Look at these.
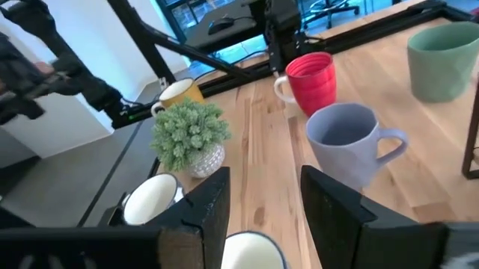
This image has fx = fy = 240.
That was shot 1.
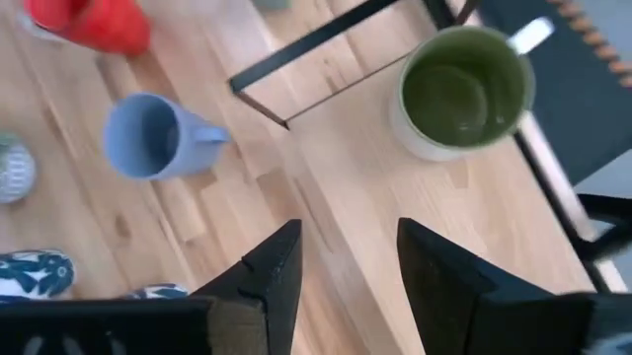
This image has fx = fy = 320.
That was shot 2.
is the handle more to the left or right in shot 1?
right
